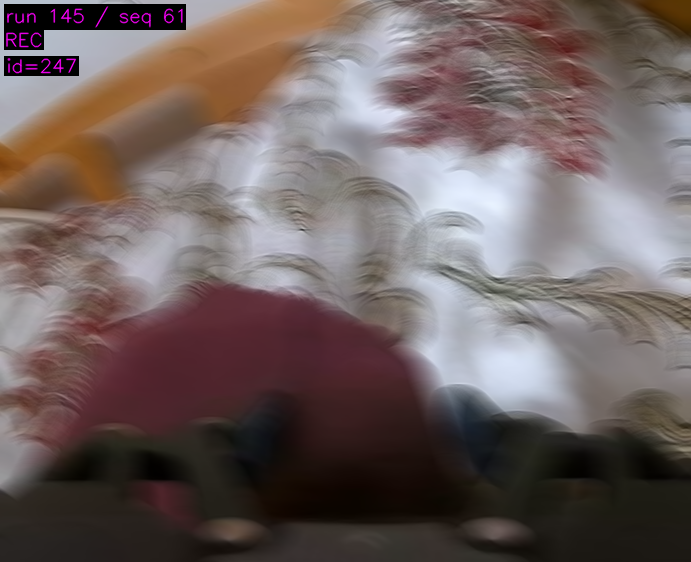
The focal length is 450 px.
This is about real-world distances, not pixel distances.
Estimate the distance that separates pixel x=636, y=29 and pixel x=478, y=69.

12.5 cm.

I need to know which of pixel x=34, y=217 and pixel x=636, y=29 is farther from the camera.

Pixel x=34, y=217.

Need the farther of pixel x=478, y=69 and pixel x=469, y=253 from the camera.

Pixel x=478, y=69.

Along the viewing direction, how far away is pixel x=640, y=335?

14.6 cm.

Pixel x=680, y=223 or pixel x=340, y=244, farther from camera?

Pixel x=340, y=244.

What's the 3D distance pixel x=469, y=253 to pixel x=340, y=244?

8.5 cm.

